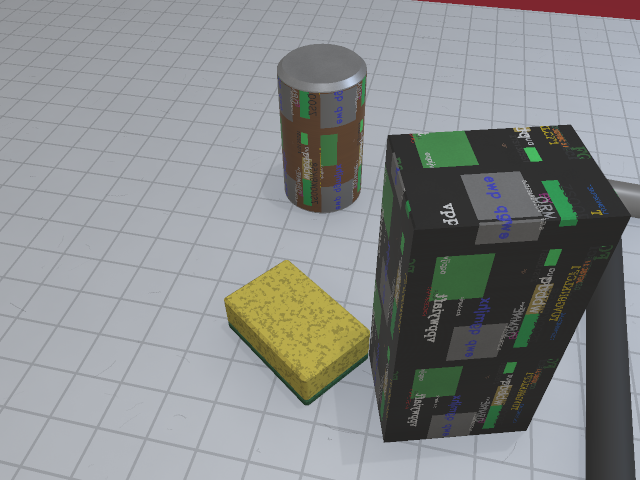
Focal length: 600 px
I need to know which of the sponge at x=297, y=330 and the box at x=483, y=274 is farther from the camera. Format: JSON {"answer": "sponge"}
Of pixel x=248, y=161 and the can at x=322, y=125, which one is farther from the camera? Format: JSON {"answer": "pixel x=248, y=161"}
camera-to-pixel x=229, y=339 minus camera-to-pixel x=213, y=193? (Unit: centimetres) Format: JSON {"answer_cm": -10.9}
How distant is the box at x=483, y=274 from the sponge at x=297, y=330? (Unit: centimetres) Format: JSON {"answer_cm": 15.6}
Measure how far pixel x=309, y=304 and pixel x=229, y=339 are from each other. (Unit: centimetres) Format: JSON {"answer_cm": 6.4}
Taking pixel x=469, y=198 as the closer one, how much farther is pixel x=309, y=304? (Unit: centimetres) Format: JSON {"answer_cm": 15.0}
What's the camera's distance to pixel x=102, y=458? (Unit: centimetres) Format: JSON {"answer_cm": 35.3}
